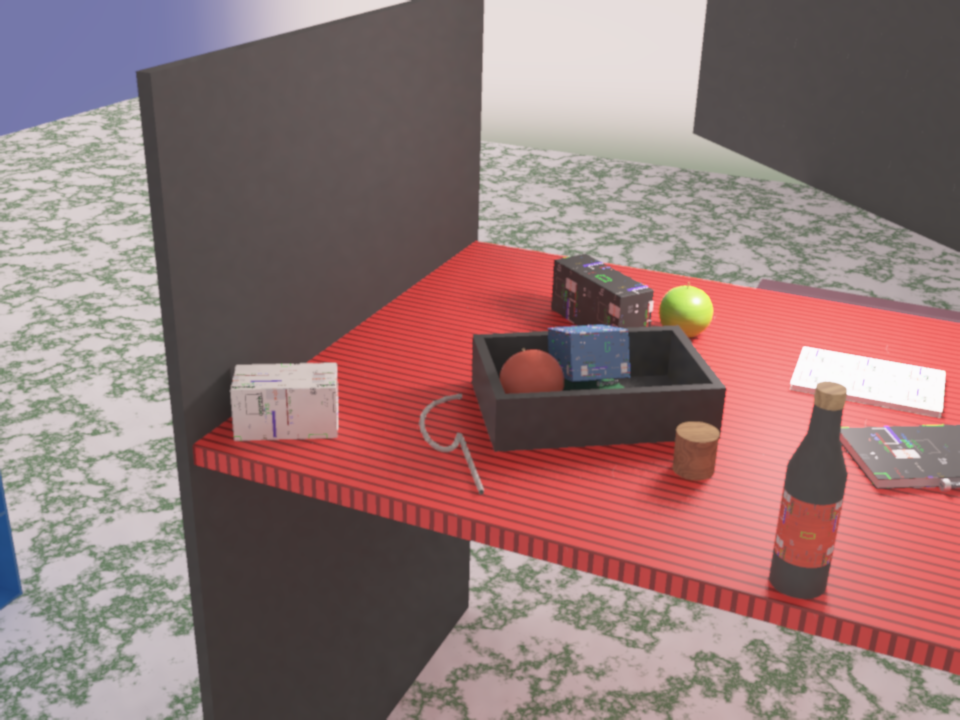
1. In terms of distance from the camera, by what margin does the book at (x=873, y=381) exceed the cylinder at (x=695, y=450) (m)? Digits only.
0.26
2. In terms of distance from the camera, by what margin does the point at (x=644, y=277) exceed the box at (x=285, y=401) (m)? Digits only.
0.58
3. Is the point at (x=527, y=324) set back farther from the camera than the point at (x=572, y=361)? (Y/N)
Y
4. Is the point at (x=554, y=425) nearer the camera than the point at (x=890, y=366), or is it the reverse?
point at (x=554, y=425)
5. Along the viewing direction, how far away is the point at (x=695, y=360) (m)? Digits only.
1.52
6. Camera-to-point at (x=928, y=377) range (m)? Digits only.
1.64
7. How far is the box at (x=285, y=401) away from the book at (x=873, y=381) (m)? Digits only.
0.83
